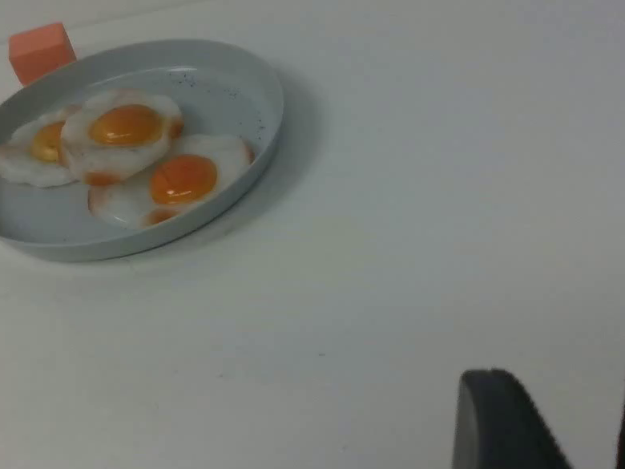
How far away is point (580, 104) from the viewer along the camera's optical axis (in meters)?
0.395

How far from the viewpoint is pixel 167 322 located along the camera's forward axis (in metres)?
0.325

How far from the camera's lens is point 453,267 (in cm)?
32.5

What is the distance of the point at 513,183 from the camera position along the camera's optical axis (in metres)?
0.358

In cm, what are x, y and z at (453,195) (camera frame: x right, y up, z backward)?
(6.8, 1.9, -35.8)

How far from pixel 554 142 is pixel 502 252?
0.082 meters

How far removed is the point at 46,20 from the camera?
1.792 feet

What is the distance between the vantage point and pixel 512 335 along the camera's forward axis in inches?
11.57

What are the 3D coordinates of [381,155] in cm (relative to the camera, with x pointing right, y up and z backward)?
(3.6, 4.2, -38.9)

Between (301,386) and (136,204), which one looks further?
(136,204)

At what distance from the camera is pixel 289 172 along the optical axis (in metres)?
0.390

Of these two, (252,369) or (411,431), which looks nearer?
(411,431)

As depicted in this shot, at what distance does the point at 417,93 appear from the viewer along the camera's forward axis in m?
0.425

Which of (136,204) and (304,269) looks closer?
(304,269)

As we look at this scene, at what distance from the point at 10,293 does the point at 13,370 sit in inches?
2.00

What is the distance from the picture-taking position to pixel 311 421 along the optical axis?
0.278 meters

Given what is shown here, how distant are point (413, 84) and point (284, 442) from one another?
0.791 feet

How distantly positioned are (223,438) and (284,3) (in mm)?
355

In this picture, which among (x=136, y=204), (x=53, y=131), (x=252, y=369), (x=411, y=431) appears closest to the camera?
(x=411, y=431)

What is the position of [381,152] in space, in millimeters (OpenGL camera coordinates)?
(37, 44, -391)

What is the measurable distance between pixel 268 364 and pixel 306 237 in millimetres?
75

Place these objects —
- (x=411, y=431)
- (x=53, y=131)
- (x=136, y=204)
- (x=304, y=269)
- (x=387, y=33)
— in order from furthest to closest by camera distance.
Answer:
(x=387, y=33) > (x=53, y=131) > (x=136, y=204) > (x=304, y=269) > (x=411, y=431)

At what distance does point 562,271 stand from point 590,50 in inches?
6.85
